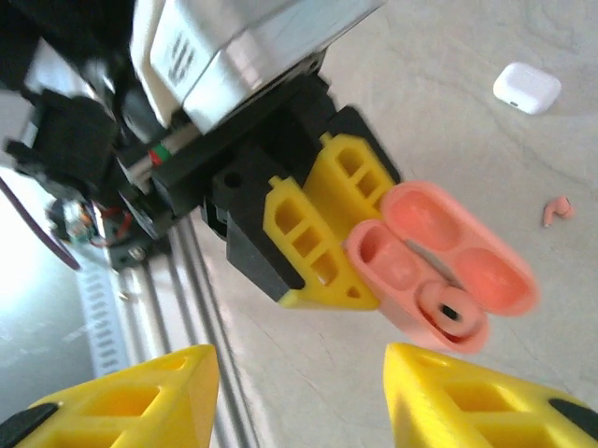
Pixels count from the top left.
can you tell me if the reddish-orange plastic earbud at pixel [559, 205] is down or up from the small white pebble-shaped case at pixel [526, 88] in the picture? Down
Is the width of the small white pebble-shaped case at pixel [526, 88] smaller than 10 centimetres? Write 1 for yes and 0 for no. 1
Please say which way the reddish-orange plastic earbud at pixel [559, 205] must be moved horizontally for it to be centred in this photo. Left
